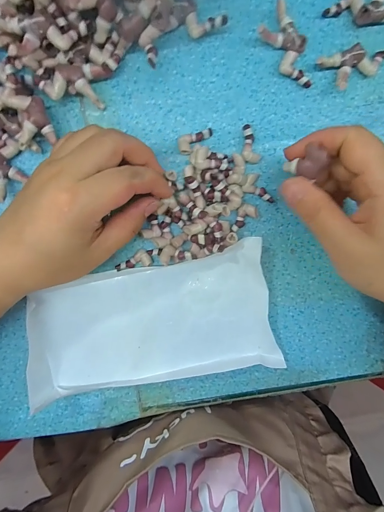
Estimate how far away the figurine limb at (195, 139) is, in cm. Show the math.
Endpoints: (180, 152), (210, 128)
Real size ≈ 3.0 cm
Size in the image = √((210 − 180)² + (152 − 128)²) = 38 px
Focal length ≈ 300 px
Distance = focal length × real size ÷ size in the image = 300 × 3.0 ÷ 38 = 23.7 cm
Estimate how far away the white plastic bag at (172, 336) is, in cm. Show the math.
Endpoints: (29, 344), (268, 302)
Real size ≈ 20.0 cm
Size in the image = √((268 − 29)² + (344 − 302)²) = 243 px
Distance = focal length × real size ÷ size in the image = 300 × 20.0 ÷ 243 = 24.7 cm
